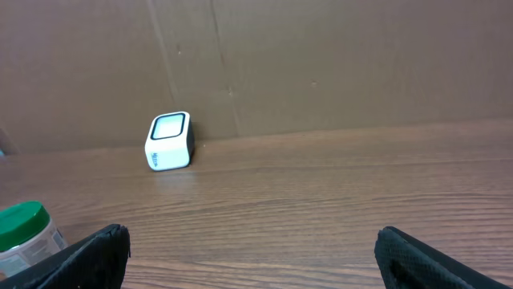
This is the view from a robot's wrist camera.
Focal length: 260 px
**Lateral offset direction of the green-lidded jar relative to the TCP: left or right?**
left

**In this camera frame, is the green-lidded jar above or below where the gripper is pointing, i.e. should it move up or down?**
down

